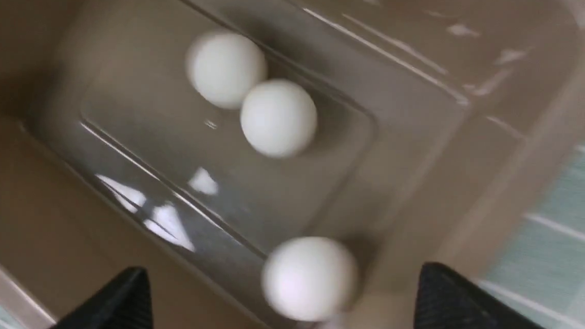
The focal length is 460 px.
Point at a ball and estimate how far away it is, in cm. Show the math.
Position in the image: (309, 277)
Edges: (309, 237), (309, 321)
Size in the image = 321 − 237 = 84 px
True size ≈ 4.1 cm
Distance = focal length × true size / size in the image = 460 × 4.1 / 84 = 22.5 cm
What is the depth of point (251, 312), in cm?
27.5
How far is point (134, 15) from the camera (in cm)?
31.1
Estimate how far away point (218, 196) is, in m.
0.285
